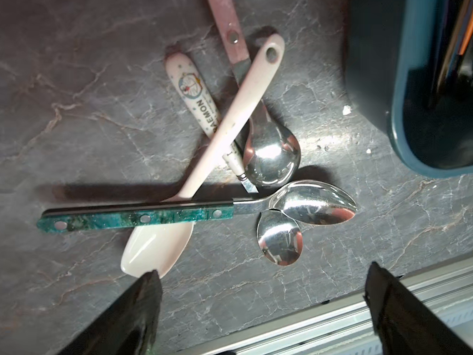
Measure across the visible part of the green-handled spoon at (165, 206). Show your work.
True size ≈ 20.8 cm
Opposite edges: (53, 210), (354, 201)
Size in the image = √((354 - 53)² + (210 - 201)²) = 301 px
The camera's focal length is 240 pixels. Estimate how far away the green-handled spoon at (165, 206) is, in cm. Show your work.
Depth = focal length · true size / size in the image = 240 · 20.8 / 301 = 16.6 cm
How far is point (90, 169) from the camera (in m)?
0.153
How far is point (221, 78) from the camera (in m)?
0.150
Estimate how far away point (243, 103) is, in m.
0.142
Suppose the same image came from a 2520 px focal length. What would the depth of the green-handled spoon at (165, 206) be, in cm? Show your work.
Depth = focal length · true size / size in the image = 2520 · 20.8 / 301 = 174.1 cm
